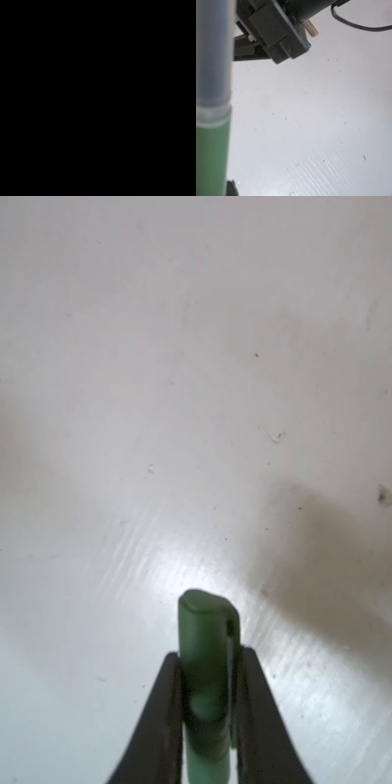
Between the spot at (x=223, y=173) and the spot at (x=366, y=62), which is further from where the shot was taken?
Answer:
spot at (x=366, y=62)
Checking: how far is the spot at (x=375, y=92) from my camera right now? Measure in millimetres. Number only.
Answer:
433
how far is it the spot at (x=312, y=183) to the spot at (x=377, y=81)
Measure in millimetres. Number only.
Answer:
219
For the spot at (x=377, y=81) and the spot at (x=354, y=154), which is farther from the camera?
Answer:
spot at (x=377, y=81)
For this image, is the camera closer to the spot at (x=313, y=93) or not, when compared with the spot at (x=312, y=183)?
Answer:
nope
